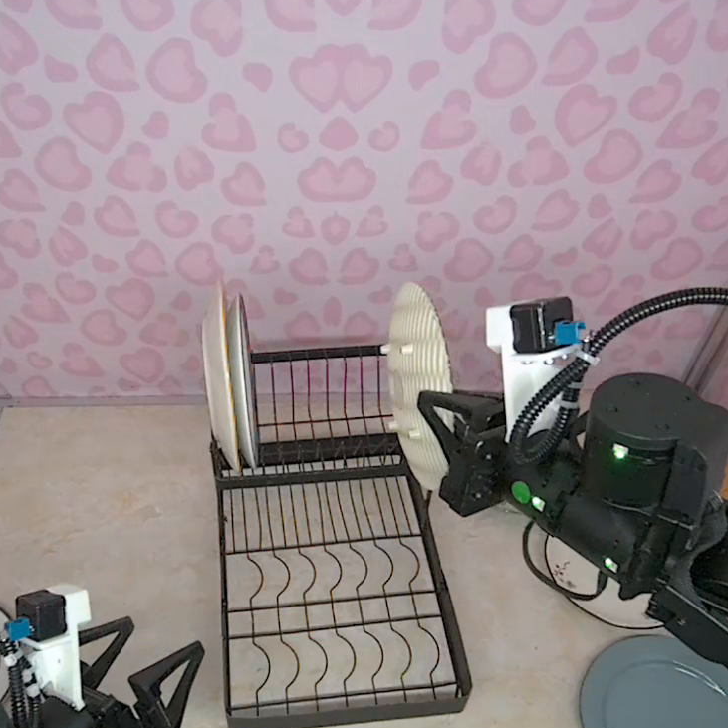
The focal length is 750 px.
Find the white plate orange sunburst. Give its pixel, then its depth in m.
(248, 419), 0.924 m
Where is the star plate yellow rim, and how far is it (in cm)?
(216, 340), 72.5 cm
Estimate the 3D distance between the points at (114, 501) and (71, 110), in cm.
52.3
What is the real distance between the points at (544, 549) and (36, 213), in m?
0.830
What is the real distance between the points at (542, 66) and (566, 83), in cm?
3.7
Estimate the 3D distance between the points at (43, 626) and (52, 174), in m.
0.659
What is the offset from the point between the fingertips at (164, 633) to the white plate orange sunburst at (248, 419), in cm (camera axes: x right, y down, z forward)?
5.9, -20.6, 26.0
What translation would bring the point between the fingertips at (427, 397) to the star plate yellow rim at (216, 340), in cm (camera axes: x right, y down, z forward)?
-18.0, -6.9, 14.2
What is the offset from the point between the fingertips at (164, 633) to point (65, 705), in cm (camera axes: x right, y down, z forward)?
-6.2, 3.6, -8.6
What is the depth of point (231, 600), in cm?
97.0
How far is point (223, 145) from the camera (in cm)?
94.6
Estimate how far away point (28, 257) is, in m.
1.058
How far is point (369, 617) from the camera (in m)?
0.956
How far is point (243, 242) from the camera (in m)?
1.049
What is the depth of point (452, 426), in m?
0.570
